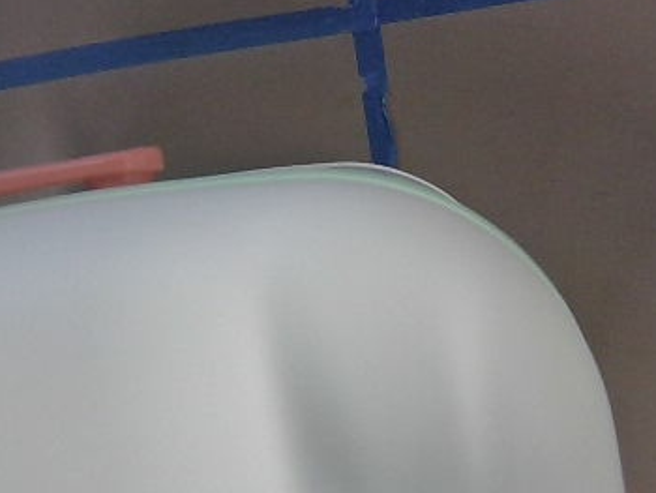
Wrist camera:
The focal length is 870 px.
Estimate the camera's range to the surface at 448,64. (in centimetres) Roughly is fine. 32 cm
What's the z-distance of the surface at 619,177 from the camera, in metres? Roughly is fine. 0.32 m
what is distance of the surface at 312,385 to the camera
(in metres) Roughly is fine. 0.15 m
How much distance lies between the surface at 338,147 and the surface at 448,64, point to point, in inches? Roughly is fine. 2 in
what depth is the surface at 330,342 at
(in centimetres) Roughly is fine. 15 cm
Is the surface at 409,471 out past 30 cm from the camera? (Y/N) N
